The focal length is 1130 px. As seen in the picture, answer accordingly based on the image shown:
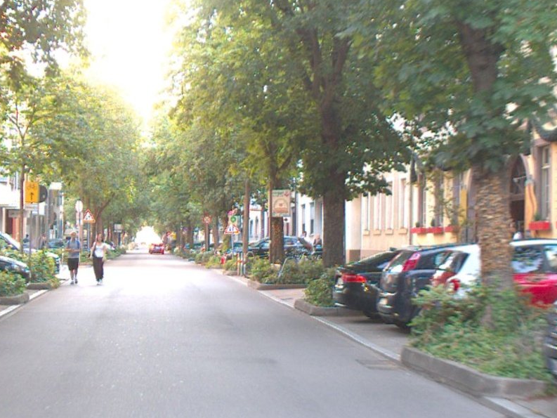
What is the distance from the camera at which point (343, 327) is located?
21.5 meters

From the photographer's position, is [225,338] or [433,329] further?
[225,338]

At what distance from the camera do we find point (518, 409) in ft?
36.6

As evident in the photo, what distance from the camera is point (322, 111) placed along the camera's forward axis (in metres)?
24.7

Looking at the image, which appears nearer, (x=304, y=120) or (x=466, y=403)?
(x=466, y=403)

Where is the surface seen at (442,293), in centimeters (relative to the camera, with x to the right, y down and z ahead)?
(219, 108, 1549)

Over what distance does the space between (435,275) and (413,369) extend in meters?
2.96

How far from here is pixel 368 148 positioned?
75.5 feet

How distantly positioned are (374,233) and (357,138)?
25652mm

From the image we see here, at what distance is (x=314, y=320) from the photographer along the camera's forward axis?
77.5 ft

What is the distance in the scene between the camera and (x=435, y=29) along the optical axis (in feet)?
49.4

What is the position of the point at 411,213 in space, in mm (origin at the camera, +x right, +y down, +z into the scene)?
(4996, 168, 43633)

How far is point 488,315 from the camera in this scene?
48.9 ft

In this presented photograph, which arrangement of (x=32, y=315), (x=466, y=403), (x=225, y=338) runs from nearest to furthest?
(x=466, y=403) → (x=225, y=338) → (x=32, y=315)

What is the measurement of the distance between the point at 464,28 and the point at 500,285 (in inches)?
129

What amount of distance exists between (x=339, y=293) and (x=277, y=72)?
758cm

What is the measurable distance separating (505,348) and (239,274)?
32330 mm

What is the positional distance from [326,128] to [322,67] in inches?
103

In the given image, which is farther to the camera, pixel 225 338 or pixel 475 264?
pixel 225 338

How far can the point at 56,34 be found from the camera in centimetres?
2489

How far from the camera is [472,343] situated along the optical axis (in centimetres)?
1439

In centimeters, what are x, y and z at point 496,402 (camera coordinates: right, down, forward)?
(218, 186, 1166)

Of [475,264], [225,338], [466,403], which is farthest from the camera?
[225,338]
